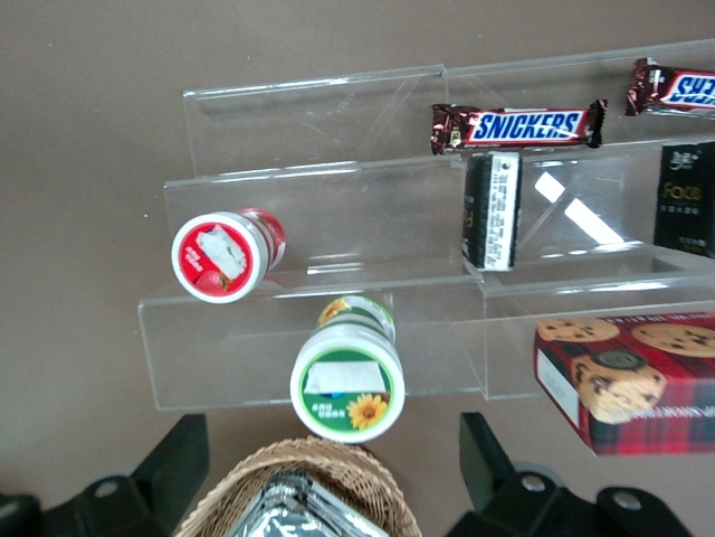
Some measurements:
1. What's nearer the camera in this picture, pixel (354, 20) or pixel (299, 380)?
pixel (299, 380)
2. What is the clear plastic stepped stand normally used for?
It is used for displaying or organizing small items on tiers.
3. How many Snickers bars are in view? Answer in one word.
Two
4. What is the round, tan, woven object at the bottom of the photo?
A wicker basket
5. Which has the lower depth value, pixel (671, 47) or the green gum at (348, 386)?
green gum at (348, 386)
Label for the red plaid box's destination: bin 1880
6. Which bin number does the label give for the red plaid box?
The label gives bin 1880.
7. does the camera sit more than 15 cm from pixel (675, 102)
yep
